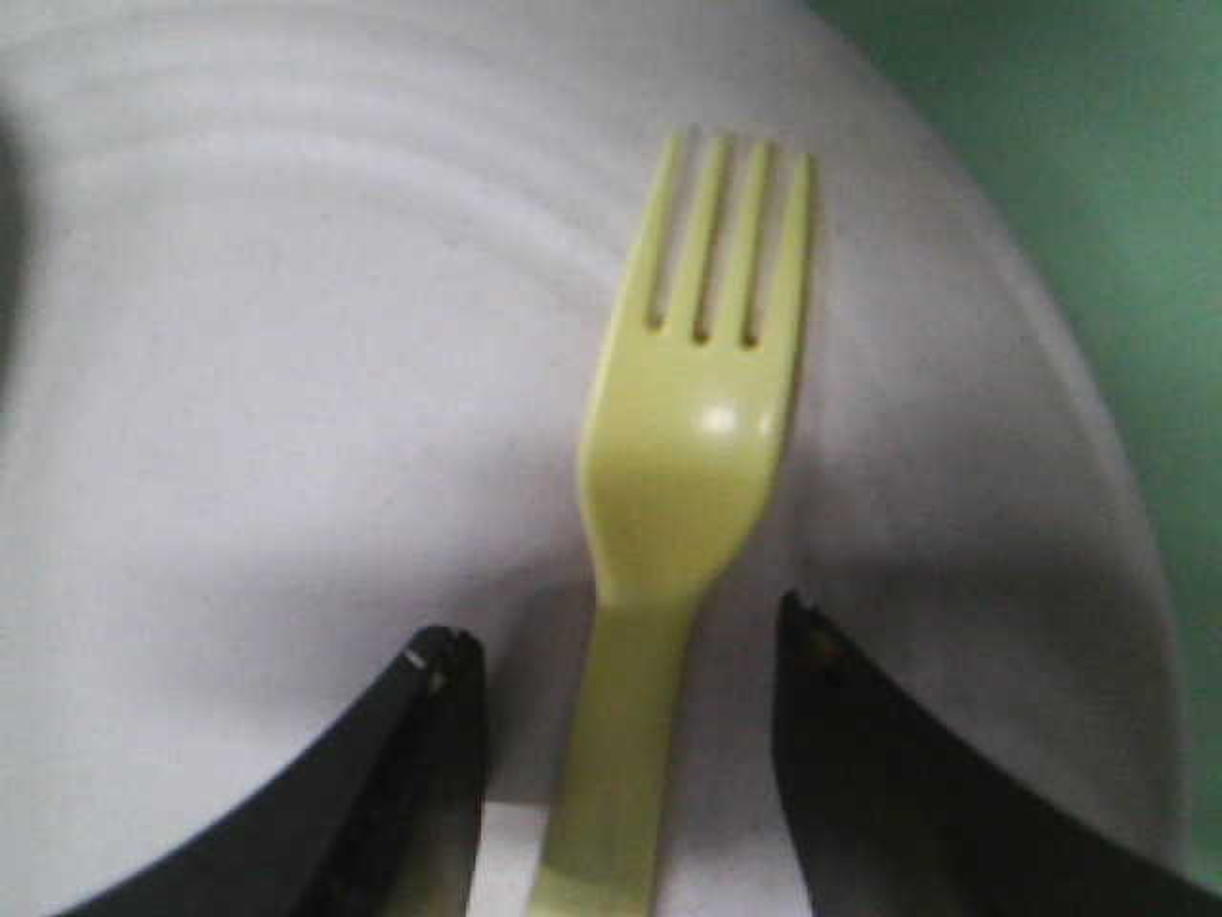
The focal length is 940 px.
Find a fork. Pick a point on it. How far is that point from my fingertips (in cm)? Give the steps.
Where the fingertips would meet: at (629, 694), depth: about 11.7 cm
Fork: at (669, 533), depth: about 11.8 cm
Ahead = object depth - fingertip depth = 11.8 - 11.7 = 0.1 cm
Right of the fingertips: about 0.5 cm
Down from the fingertips: about -2.0 cm
Straight-line distance = sqrt(ahead^2 + right^2 + down^2) = sqrt(0.1^2 + 0.5^2 + (-2.0)^2) = 2.1 cm
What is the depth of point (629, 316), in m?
0.12
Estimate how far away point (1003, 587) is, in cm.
12.0
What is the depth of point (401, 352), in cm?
12.5
